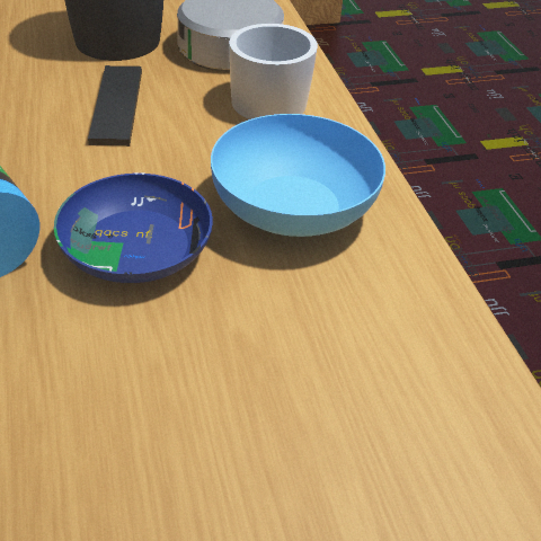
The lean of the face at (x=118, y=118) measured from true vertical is 90°.
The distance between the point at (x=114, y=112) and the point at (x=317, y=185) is 159 mm.
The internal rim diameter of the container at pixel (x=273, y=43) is 52 mm.
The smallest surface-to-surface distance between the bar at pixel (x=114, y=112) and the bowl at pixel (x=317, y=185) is 77 mm.
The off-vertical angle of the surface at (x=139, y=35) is 7°.
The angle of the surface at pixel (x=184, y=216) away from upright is 51°.
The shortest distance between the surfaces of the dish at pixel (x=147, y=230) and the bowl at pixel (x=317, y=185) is 9 mm.
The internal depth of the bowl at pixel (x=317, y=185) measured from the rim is 32 mm.
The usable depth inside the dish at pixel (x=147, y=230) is 18 mm.
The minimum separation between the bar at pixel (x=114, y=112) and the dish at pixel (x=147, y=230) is 61 mm.
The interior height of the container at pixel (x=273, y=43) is 40 mm.
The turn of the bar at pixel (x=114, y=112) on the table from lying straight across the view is 88°.
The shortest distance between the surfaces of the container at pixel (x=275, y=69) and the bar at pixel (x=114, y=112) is 69 mm.
